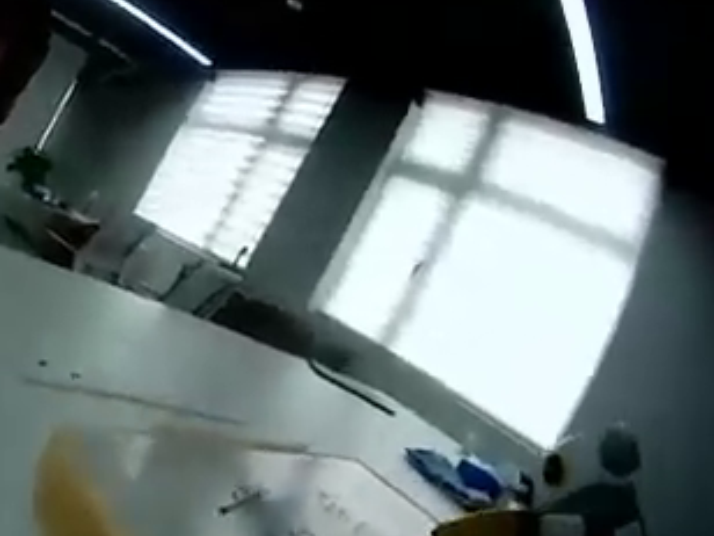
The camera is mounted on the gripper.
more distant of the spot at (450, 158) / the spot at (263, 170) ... The spot at (263, 170).
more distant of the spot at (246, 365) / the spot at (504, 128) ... The spot at (504, 128).
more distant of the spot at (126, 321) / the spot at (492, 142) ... The spot at (492, 142).
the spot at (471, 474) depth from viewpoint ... 1.00 m.
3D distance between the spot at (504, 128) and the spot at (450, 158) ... 0.42 m.
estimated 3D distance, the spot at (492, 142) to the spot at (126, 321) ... 2.78 m.
